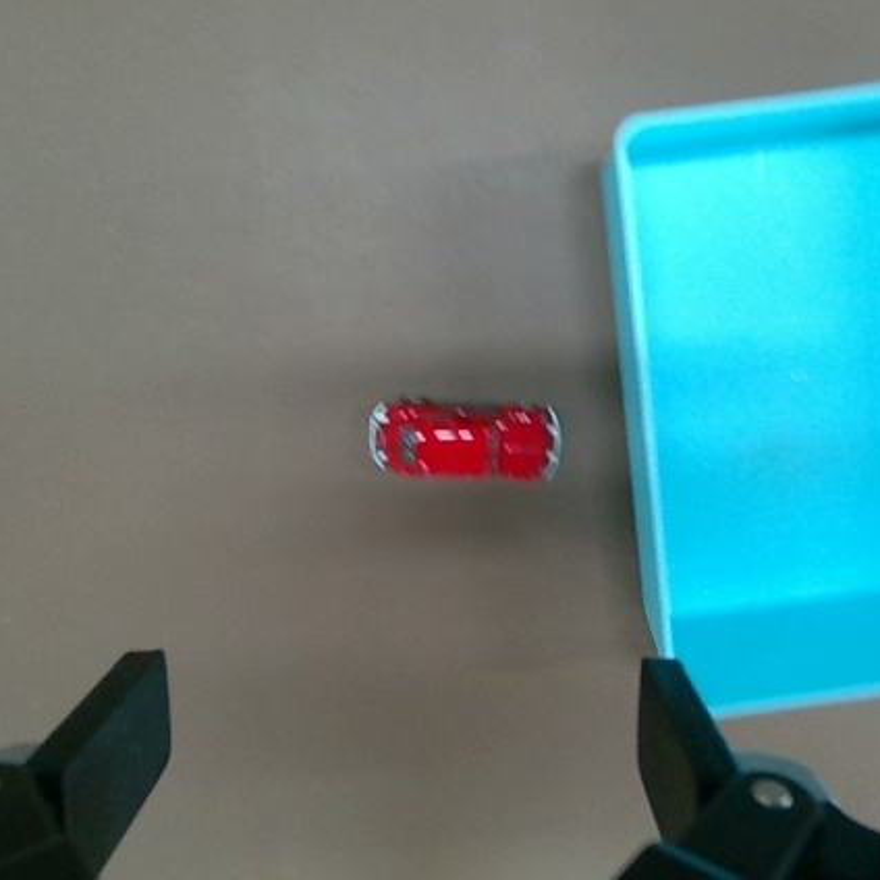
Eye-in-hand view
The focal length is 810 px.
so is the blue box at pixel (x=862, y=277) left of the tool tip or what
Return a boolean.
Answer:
false
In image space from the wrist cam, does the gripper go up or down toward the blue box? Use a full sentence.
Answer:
To line up on the blue box, the camera view shows the gripper should go up.
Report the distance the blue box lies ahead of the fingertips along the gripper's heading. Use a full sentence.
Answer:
Along the tool axis, the blue box sits beyond the tool tip by 34.3 cm.
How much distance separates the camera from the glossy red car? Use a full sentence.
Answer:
Along the camera's viewing axis, the glossy red car is 47.5 cm out.
